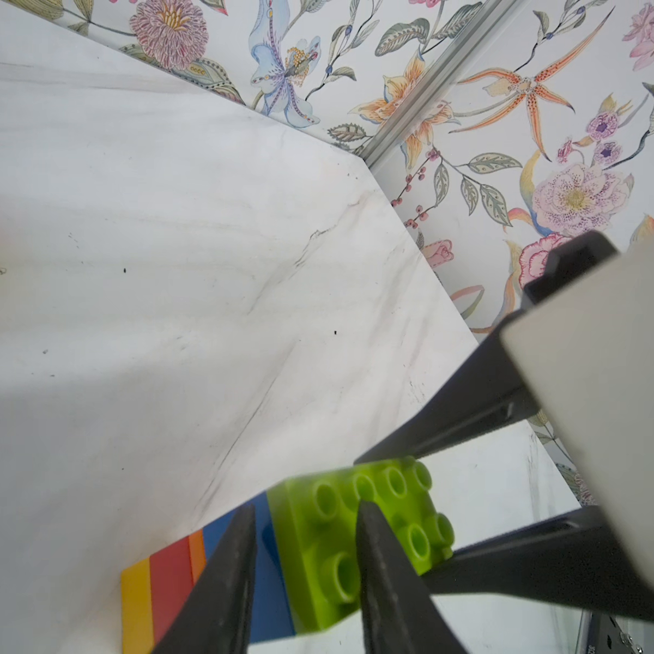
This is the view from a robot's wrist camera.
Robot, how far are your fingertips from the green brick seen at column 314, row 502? around 0.9 centimetres
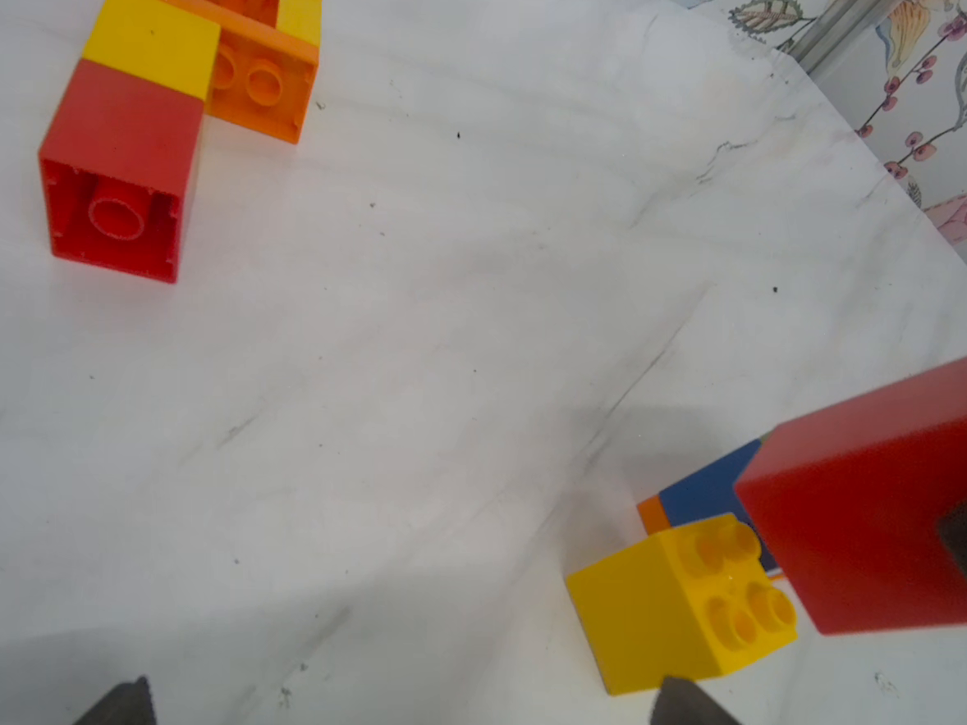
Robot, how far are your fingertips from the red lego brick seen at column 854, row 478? around 8.0 centimetres
